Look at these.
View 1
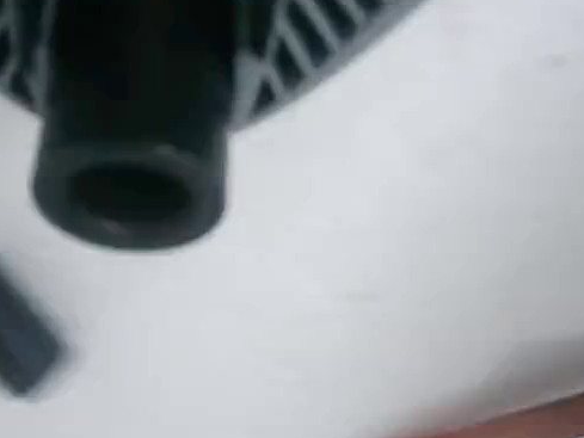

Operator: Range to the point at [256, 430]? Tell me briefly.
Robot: It's 20.3 cm away.
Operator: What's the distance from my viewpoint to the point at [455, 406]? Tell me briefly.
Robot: I'd say 20.5 cm.
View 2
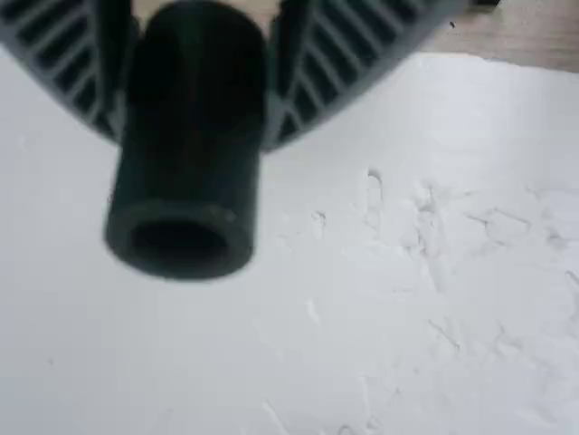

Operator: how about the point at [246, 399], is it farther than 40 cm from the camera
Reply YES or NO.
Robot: NO
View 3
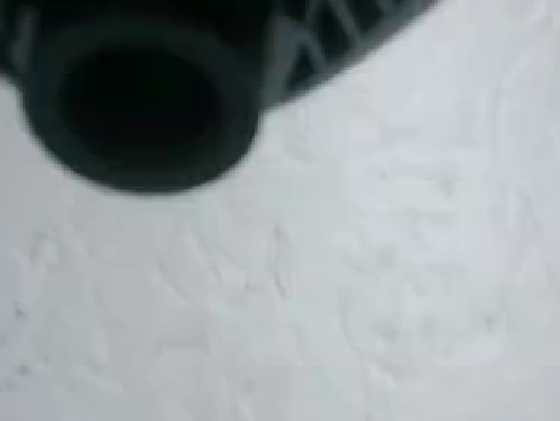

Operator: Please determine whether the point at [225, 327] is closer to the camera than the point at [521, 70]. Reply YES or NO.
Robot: NO
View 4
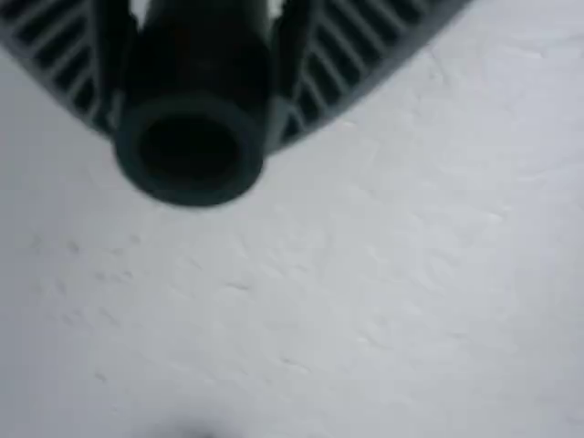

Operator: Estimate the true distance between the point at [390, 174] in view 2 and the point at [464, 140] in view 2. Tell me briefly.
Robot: They're about 5.0 cm apart.
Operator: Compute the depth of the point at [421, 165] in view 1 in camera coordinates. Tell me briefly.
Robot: 24.6 cm.
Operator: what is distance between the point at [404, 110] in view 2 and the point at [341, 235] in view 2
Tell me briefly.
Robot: Close to 8.6 cm.
